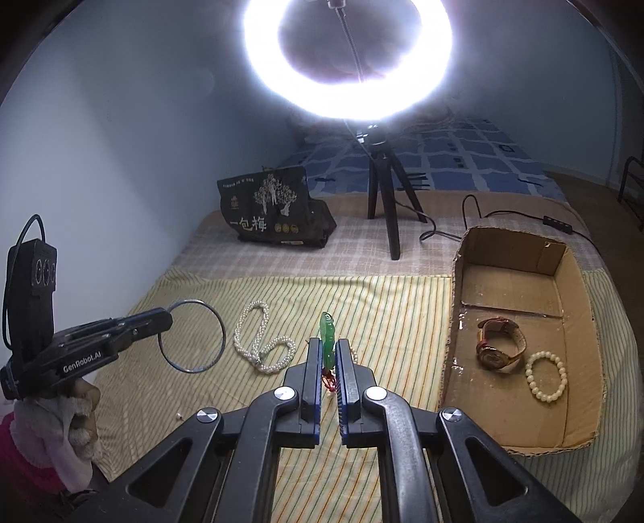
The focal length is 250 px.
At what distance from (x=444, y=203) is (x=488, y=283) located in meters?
0.227

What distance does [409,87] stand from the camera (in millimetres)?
226

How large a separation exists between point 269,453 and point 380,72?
1.186 ft

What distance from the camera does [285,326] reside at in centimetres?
33.6

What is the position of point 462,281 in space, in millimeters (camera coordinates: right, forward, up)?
(183, 291, -2)

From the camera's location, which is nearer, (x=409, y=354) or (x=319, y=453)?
(x=319, y=453)

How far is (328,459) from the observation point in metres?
0.199

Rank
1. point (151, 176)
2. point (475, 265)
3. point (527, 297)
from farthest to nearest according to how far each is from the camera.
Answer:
point (151, 176), point (475, 265), point (527, 297)

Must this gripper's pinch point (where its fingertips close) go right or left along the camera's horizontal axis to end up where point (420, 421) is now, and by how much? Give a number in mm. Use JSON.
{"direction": "right", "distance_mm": 30}

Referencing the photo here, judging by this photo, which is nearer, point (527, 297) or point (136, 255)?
point (527, 297)

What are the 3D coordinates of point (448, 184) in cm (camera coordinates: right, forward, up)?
(30.3, 51.4, 23.0)

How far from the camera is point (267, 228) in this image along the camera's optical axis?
45.8 cm

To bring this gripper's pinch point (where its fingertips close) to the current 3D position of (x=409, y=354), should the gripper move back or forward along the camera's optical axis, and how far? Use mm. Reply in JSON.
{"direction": "forward", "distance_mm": 128}

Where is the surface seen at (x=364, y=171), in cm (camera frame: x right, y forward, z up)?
(11.8, 66.5, 31.4)

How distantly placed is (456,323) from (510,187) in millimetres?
472

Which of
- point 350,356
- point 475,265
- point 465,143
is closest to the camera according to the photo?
point 350,356

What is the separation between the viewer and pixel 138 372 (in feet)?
1.106

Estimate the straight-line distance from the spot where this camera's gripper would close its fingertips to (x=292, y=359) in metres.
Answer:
0.181

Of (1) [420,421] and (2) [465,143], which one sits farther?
(2) [465,143]

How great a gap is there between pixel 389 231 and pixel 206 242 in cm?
45.9

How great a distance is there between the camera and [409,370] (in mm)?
243

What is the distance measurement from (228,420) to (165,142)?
71.6cm

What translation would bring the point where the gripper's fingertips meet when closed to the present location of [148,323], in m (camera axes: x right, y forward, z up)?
(-0.148, 0.038, 0.000)

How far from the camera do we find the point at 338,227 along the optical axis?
470 millimetres

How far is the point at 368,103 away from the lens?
26.2 centimetres

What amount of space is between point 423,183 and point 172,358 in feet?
2.139

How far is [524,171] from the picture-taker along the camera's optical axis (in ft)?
1.647
